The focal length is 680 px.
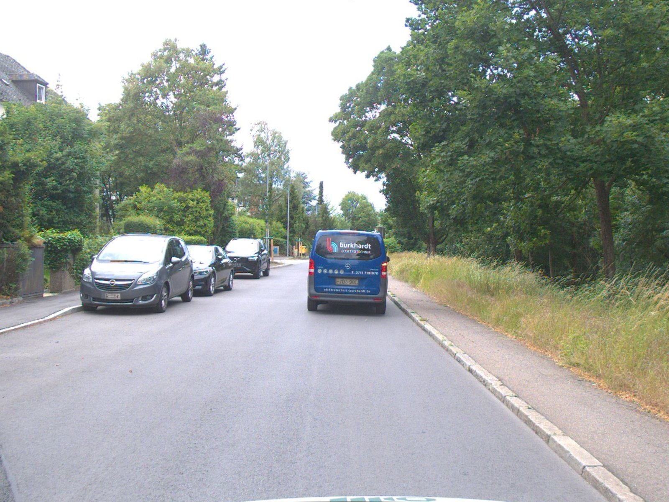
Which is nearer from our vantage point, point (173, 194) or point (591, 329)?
point (591, 329)

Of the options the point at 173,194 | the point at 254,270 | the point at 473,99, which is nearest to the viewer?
the point at 473,99

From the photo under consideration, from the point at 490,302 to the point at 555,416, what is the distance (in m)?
8.89

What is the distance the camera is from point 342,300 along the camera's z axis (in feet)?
48.6

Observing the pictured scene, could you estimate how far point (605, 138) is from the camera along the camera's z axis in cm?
1458

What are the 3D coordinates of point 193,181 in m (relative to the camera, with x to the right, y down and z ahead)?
(-9.07, -4.27, 43.73)

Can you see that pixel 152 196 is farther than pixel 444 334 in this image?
Yes

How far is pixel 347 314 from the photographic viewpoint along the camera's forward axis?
15.4 m

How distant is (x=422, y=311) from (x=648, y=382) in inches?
345

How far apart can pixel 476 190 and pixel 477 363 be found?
8601mm

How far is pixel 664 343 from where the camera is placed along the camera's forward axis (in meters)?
7.38

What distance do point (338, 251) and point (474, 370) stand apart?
6724mm

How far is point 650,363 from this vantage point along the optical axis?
23.8 feet

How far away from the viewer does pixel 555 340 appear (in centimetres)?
969

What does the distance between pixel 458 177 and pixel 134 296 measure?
7429 millimetres

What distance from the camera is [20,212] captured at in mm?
15654

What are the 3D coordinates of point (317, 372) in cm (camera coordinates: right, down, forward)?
(-21, 141, 827)

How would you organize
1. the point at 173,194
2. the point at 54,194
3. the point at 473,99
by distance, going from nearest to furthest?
the point at 473,99 → the point at 54,194 → the point at 173,194

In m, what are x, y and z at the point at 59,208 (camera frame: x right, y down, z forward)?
(-9.71, -1.44, 24.01)

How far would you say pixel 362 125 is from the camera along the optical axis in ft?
183

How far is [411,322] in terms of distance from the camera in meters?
14.3

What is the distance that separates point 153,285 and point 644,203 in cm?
1320

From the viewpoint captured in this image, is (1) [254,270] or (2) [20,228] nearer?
(2) [20,228]
